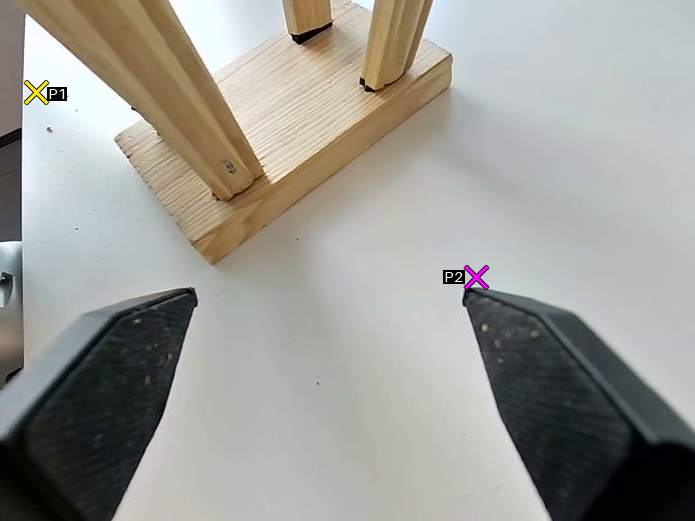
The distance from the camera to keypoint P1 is 33.7 cm.
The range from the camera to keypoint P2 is 18.8 cm.
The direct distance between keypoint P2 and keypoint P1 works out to 46.5 cm.
